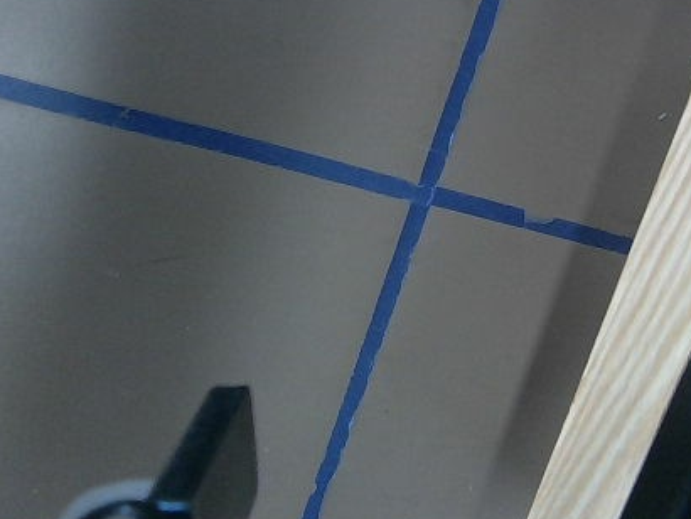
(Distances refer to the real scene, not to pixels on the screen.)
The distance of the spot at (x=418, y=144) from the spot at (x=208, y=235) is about 107 millimeters.
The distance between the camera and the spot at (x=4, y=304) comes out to 377 millimeters.
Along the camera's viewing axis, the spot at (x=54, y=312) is 381 millimeters out.
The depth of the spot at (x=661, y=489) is 128 millimeters.
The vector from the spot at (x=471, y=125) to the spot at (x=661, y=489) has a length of 262 millimeters.
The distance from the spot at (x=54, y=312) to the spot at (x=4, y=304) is 21 millimeters.
